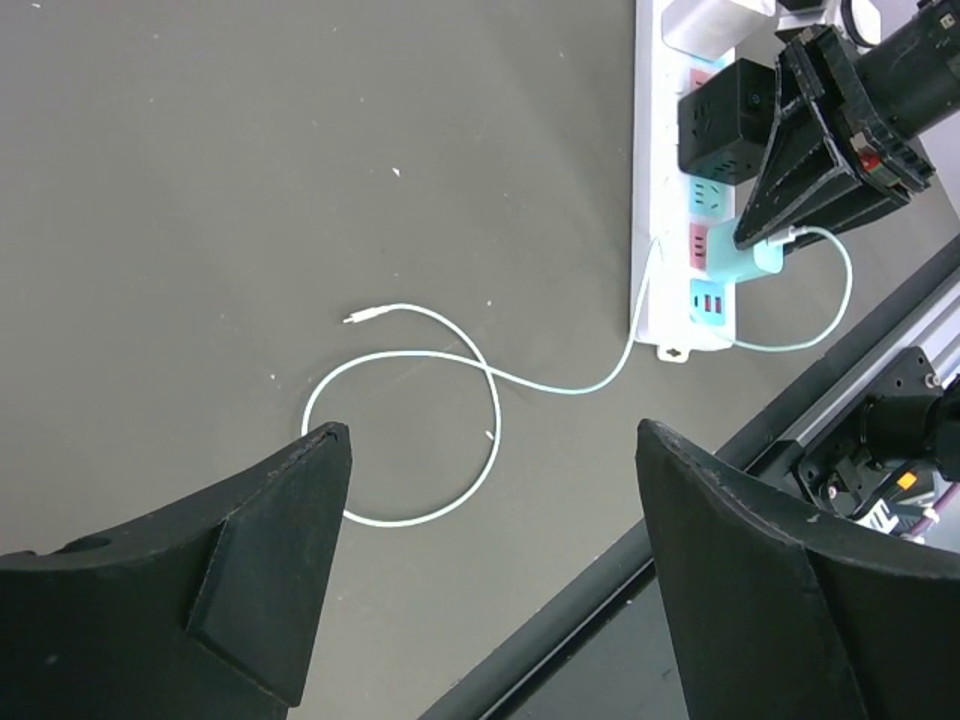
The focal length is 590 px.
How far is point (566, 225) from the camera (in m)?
0.431
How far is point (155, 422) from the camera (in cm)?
32.3
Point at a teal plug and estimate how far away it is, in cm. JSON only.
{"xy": [728, 263], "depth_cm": 40.9}
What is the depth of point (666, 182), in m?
0.430
